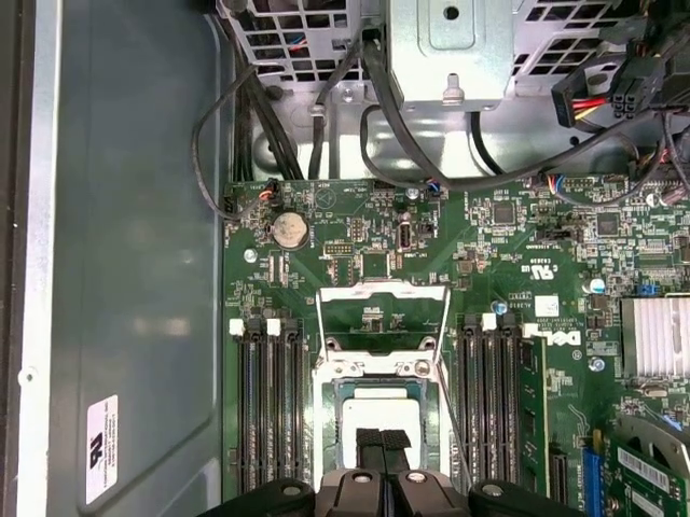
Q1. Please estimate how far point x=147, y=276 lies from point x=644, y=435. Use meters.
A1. 0.228

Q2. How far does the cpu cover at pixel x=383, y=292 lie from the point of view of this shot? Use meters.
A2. 0.245

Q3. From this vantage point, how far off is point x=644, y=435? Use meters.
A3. 0.192

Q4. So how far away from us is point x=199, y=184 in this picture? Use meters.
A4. 0.215

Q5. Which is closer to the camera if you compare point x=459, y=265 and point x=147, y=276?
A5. point x=147, y=276

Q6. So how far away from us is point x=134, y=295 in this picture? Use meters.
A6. 0.158

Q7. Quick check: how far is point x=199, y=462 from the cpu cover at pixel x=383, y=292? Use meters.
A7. 0.132

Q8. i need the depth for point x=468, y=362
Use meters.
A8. 0.237

